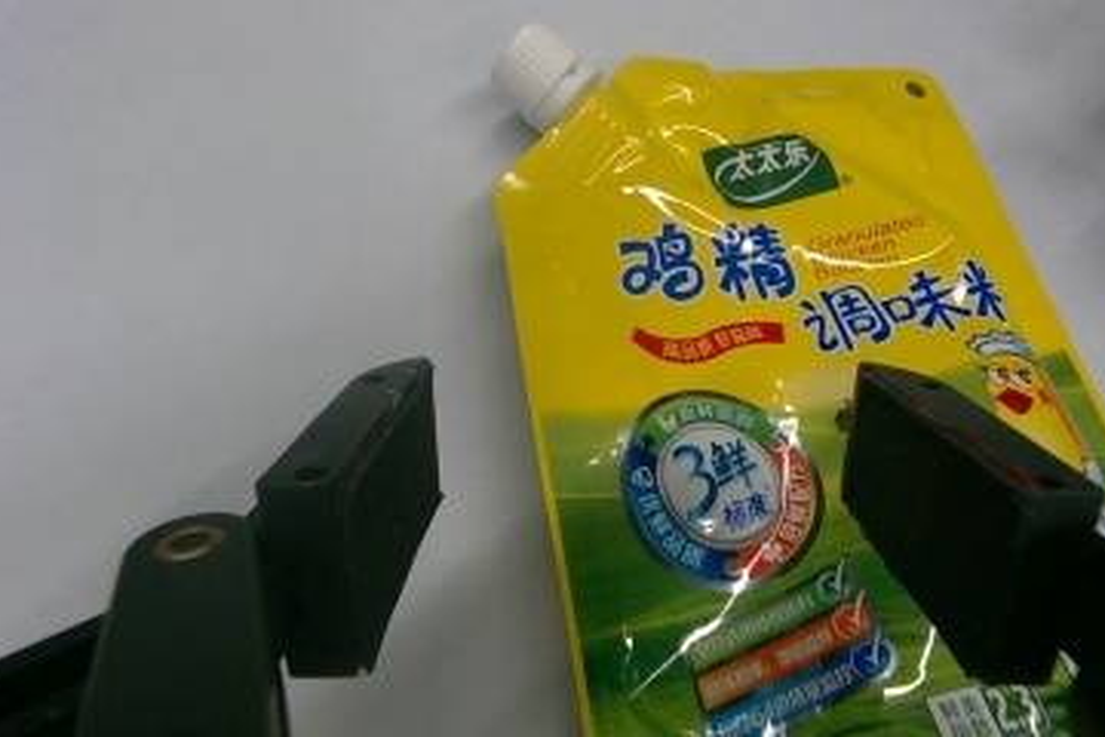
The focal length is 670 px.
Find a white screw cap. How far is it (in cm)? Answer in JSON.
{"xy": [538, 72], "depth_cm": 16.4}
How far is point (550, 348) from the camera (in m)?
0.141
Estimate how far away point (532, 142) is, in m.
0.182
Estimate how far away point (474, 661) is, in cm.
13.4
